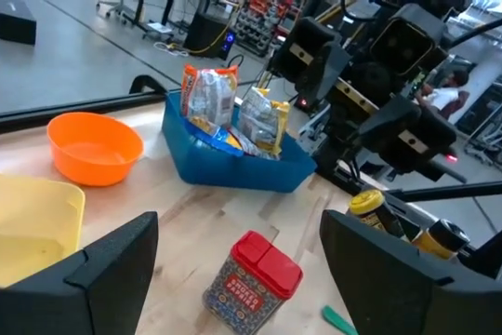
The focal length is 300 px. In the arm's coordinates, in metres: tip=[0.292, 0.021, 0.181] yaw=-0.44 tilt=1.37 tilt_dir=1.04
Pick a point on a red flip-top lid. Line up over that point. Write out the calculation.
Red flip-top lid: at (265, 261)
Spot straight below the gripper: below the image
Offset right in the image ≈ 0.087 m
Offset up in the image ≈ 0.103 m
Image right, in the arm's axes = (cos(yaw), sin(yaw)) = (cos(-0.44), sin(-0.44)) = (0.905, -0.426)
Image up, in the arm's axes = (-sin(yaw), cos(yaw)) = (0.426, 0.905)
Move = offset right * image right + offset up * image up = 0.087 * (0.905, -0.426) + 0.103 * (0.426, 0.905) = (0.123, 0.056) m
New position = tip + move = (0.292, 0.021) + (0.123, 0.056) = (0.415, 0.077) m
Distance to move = sqrt(0.123^2 + 0.056^2) = 0.135 m
Lined up before moving (within 0.02 m)? 0.135 >= 0.02, so no
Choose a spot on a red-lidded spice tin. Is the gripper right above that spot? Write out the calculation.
Red-lidded spice tin: at (255, 284)
Spot straight below the gripper: below the image
Offset right in the image ≈ 0.083 m
Offset up in the image ≈ 0.088 m
Image right, in the arm's axes = (cos(yaw), sin(yaw)) = (cos(-0.44), sin(-0.44)) = (0.905, -0.426)
Image up, in the arm's axes = (-sin(yaw), cos(yaw)) = (0.426, 0.905)
Move = offset right * image right + offset up * image up = 0.083 * (0.905, -0.426) + 0.088 * (0.426, 0.905) = (0.113, 0.044) m
New position = tip + move = (0.292, 0.021) + (0.113, 0.044) = (0.405, 0.065) m
Distance to move = sqrt(0.113^2 + 0.044^2) = 0.121 m
Lined up (within 0.02 m)? 0.121 >= 0.02, so no
